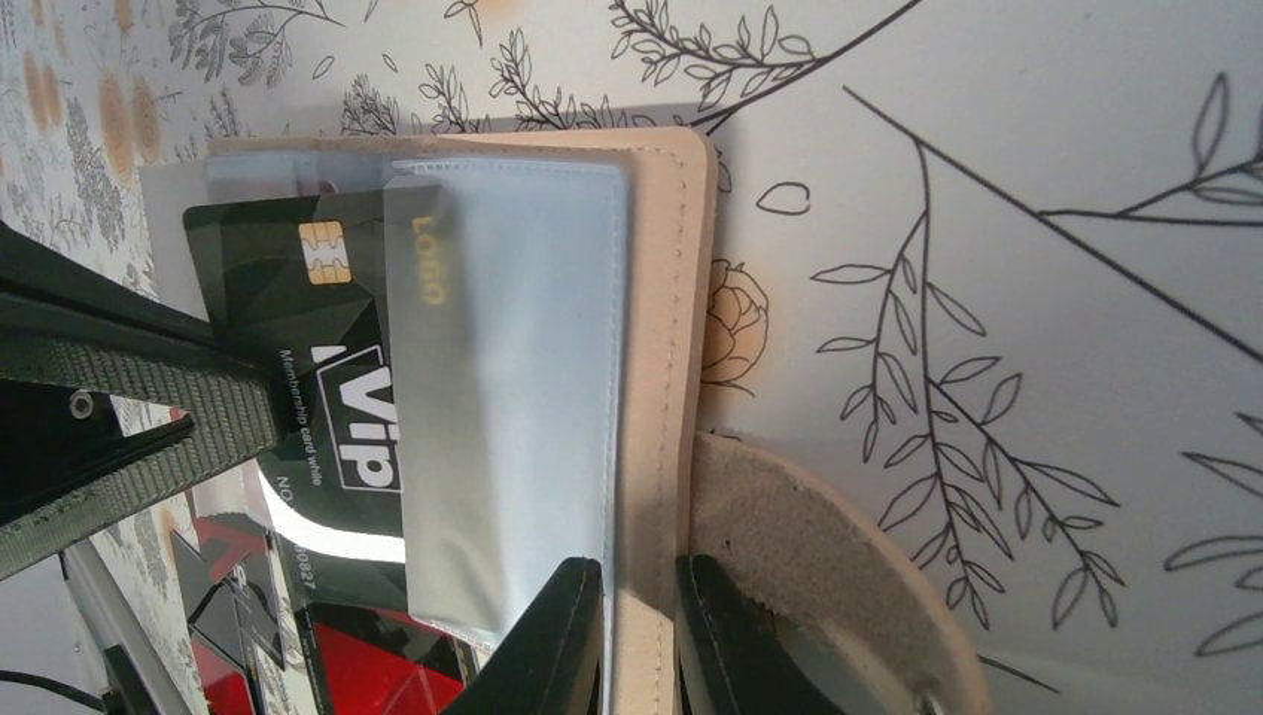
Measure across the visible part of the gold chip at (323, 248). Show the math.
Real size ≈ 1.1 cm
Endpoints: (318, 222), (331, 283)
Size in the image = √((331 − 318)² + (283 − 222)²) = 62 px
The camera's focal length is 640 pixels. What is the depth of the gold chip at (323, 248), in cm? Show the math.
Depth = focal length × real size ÷ size in the image = 640 × 1.1 ÷ 62 = 11.4 cm
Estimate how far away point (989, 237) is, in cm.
6.4
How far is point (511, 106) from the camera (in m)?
0.105
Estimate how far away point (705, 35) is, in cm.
8.0
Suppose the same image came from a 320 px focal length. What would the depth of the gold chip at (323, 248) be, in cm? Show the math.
Depth = focal length × real size ÷ size in the image = 320 × 1.1 ÷ 62 = 5.7 cm
